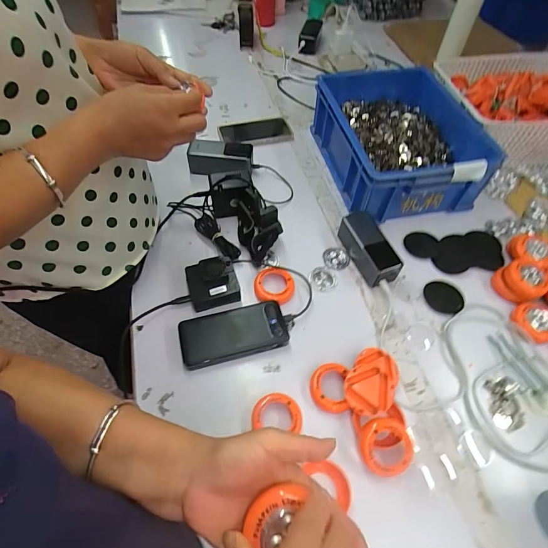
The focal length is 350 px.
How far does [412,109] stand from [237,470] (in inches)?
34.64

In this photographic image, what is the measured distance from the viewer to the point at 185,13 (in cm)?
106.8

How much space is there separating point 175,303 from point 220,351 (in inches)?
4.47

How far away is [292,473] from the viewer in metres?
0.281

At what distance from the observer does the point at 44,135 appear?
1.248 feet

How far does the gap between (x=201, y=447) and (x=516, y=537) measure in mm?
409

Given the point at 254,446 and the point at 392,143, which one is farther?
the point at 392,143

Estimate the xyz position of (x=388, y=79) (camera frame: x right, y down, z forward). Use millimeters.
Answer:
(270, -459, 828)

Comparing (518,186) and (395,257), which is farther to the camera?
(518,186)

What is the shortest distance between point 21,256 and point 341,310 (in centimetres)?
45.2

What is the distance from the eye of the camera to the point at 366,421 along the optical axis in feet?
1.520

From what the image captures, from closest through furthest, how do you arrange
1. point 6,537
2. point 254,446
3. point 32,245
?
point 6,537, point 254,446, point 32,245

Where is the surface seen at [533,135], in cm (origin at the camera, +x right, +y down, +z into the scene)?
(53.9, -28.9, 73.0)

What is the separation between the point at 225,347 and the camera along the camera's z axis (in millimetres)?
508

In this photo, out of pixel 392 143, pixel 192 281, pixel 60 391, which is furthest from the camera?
pixel 392 143

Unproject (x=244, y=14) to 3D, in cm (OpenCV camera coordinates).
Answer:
(-9.8, -86.8, 117.6)

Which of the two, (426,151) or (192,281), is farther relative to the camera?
(426,151)

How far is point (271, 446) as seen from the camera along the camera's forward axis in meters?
0.265

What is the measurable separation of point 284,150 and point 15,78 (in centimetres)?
56.3

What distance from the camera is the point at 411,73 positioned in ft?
2.668

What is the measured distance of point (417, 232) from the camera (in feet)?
2.253

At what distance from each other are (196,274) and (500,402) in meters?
0.487

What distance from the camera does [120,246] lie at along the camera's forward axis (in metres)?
0.520
